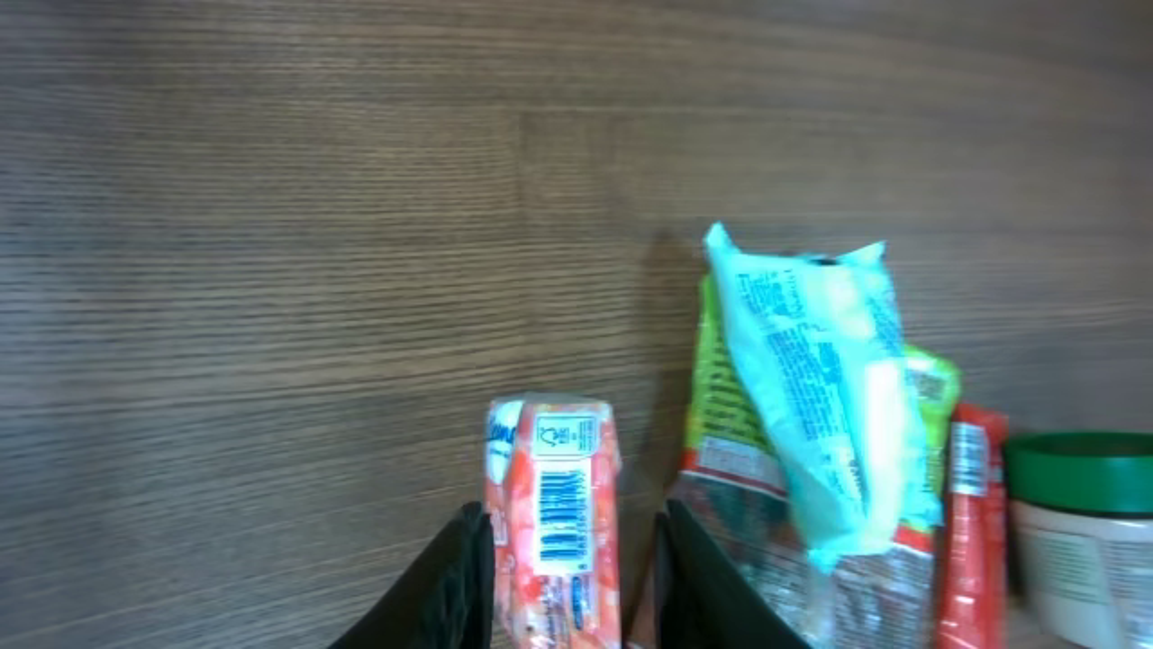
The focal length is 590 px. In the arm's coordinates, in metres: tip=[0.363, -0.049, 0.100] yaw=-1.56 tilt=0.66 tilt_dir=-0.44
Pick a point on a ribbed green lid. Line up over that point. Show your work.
Ribbed green lid: at (1083, 471)
Going straight down, the gripper lands at: (467, 460)
Gap right in the image ~ 0.251 m
Gap up in the image ~ -0.006 m
Image right, in the arm's axes = (cos(yaw), sin(yaw)) = (cos(-1.56), sin(-1.56)) = (0.011, -1.000)
Image up, in the arm's axes = (-sin(yaw), cos(yaw)) = (1.000, 0.011)
Move = gap right * image right + gap up * image up = 0.251 * (0.011, -1.000) + (-0.006) * (1.000, 0.011) = (-0.003, -0.251) m
New position = tip + move = (0.363, -0.049) + (-0.003, -0.251) = (0.360, -0.300) m
Distance to move = sqrt((-0.003)**2 + (-0.251)**2) = 0.251 m
Already lined up (within 0.02 m)? 0.251 >= 0.02, so no
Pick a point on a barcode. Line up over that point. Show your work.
Barcode: at (966, 444)
Going straight down, the gripper lands at: (467, 460)
Gap right in the image ~ 0.232 m
Gap up in the image ~ 0.003 m
Image right, in the arm's axes = (cos(yaw), sin(yaw)) = (cos(-1.56), sin(-1.56)) = (0.011, -1.000)
Image up, in the arm's axes = (-sin(yaw), cos(yaw)) = (1.000, 0.011)
Move = gap right * image right + gap up * image up = 0.232 * (0.011, -1.000) + 0.003 * (1.000, 0.011) = (0.006, -0.232) m
New position = tip + move = (0.363, -0.049) + (0.006, -0.232) = (0.369, -0.281) m
Distance to move = sqrt(0.006**2 + (-0.232)**2) = 0.232 m
Already lined up (within 0.02 m)? 0.232 >= 0.02, so no
